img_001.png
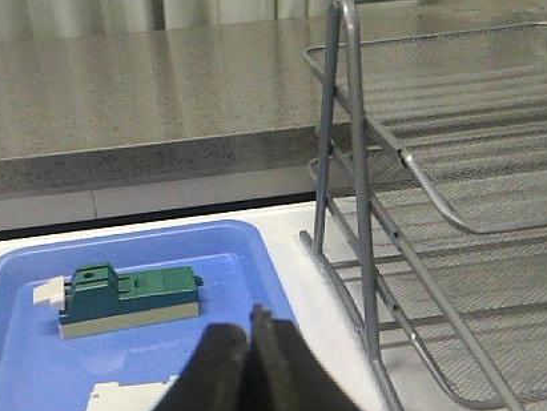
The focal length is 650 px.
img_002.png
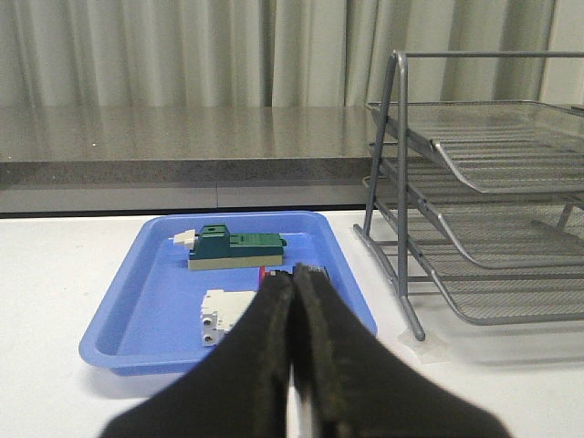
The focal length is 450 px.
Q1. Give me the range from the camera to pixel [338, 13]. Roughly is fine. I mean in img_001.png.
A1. 46 cm

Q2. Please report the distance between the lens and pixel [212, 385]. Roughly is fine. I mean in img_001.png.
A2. 9 cm

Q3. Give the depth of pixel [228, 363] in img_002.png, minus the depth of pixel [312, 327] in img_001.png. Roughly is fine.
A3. -49 cm

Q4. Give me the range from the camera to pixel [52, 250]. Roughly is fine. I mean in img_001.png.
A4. 63 cm

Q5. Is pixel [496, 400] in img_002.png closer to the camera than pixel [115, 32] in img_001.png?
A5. yes

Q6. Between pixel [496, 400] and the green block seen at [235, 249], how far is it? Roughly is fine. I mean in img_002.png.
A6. 33 cm

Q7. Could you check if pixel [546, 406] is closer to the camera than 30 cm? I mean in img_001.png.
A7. no

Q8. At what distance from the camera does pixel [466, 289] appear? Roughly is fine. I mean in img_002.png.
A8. 49 cm

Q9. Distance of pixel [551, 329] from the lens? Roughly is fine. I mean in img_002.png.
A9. 46 cm

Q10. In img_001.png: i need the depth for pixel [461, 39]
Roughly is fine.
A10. 70 cm

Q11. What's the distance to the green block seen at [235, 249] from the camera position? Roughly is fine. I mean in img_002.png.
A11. 57 cm

